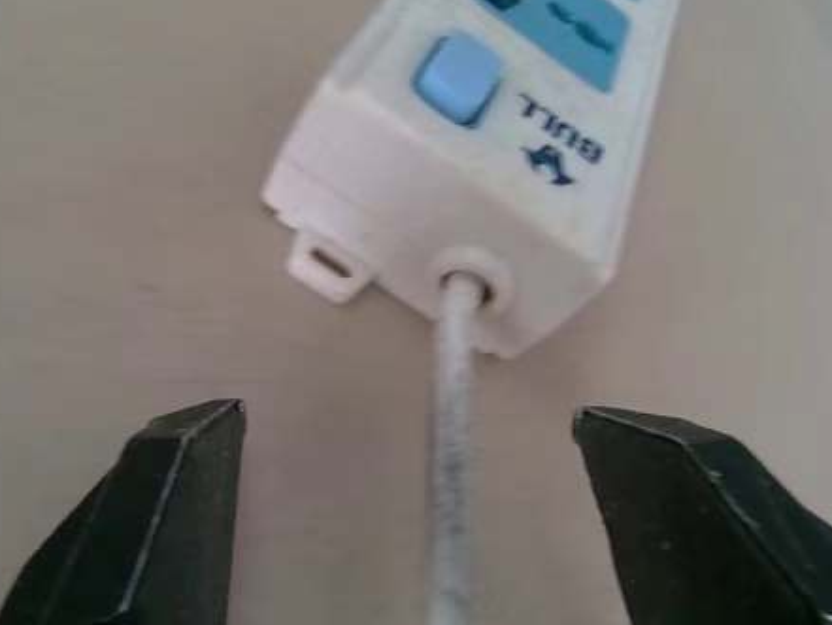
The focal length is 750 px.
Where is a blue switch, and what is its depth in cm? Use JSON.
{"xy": [451, 78], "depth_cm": 12.0}
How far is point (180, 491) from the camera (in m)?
0.072
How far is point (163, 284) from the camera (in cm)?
12.3
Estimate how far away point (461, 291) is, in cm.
13.0
